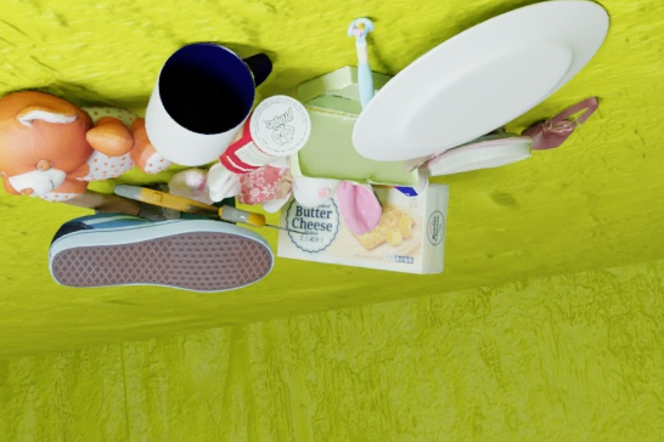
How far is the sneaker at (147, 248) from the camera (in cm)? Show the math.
Opposite edges: (48, 250), (274, 258)
Real span across the line of sight ≈ 24.9 cm
Apparent span = √((274 - 48)² + (258 - 250)²) = 226 px
Focal length ≈ 1120 px
Distance from the camera = focal length × real span / apparent span = 1120 × 24.9 / 226 = 123.4 cm
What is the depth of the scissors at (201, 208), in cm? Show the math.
Opposite edges: (114, 188), (267, 223)
Real span across the line of sight ≈ 17.1 cm
Apparent span = √((267 - 114)² + (223 - 188)²) = 157 px
Distance from the camera = focal length × real span / apparent span = 1120 × 17.1 / 157 = 122.0 cm
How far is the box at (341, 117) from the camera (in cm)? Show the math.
Opposite edges: (297, 161), (420, 161)
Real span across the line of sight ≈ 12.0 cm
Apparent span = 420 - 297 = 123 px
Distance from the camera = focal length × real span / apparent span = 1120 × 12.0 / 123 = 109.3 cm
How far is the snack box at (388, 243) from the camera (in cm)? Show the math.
Opposite edges: (281, 216), (446, 230)
Real span across the line of sight ≈ 19.9 cm
Apparent span = √((446 - 281)² + (230 - 216)²) = 166 px
Distance from the camera = focal length × real span / apparent span = 1120 × 19.9 / 166 = 134.3 cm
